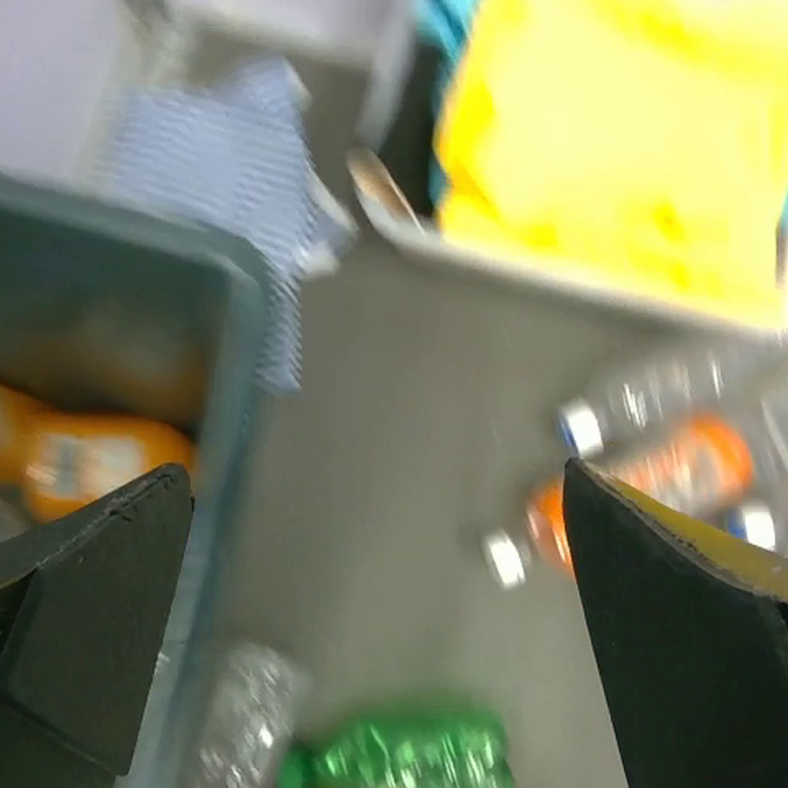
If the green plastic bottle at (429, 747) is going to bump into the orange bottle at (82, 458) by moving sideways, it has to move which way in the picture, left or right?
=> left
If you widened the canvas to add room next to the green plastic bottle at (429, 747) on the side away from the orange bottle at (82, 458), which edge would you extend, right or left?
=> right
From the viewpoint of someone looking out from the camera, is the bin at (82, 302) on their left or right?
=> left
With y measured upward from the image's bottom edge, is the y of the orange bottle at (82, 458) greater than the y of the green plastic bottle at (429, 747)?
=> yes
